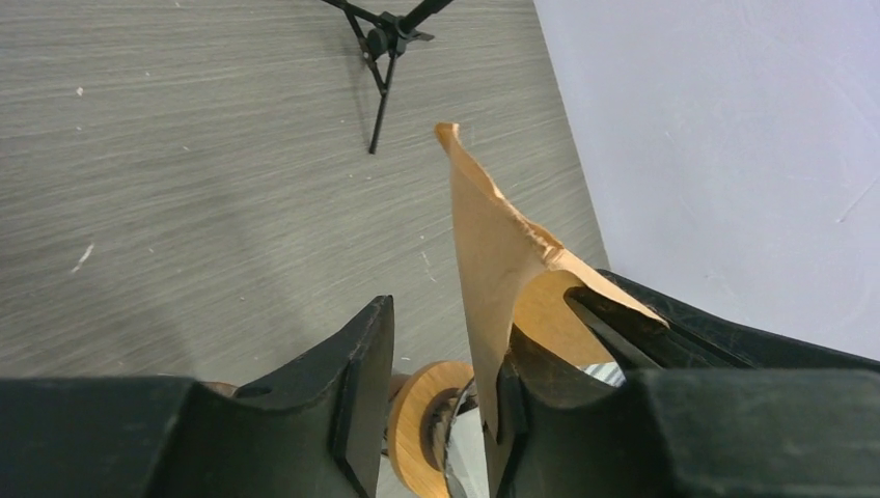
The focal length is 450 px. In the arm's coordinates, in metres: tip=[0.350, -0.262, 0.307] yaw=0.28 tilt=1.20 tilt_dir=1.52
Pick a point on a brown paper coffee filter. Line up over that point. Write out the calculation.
Brown paper coffee filter: at (488, 239)
Spot straight below the gripper: (211, 329)
Gap right in the image: about -0.012 m, after correcting for the viewing angle (in raw pixels, the point is right of the landing spot)
Gap up in the image: about 0.014 m
Image right, in the arm's axes = (cos(yaw), sin(yaw)) = (cos(0.28), sin(0.28)) = (0.961, 0.276)
Image up, in the arm's axes = (-sin(yaw), cos(yaw)) = (-0.276, 0.961)
Move = gap right * image right + gap up * image up = -0.012 * (0.961, 0.276) + 0.014 * (-0.276, 0.961) = (-0.015, 0.010) m
New position = tip + move = (0.350, -0.262) + (-0.015, 0.010) = (0.335, -0.252) m
Length of the move = sqrt((-0.015)^2 + 0.010^2) = 0.018 m
Lined up to begin with (within 0.02 m)? 0.018 < 0.02, so yes
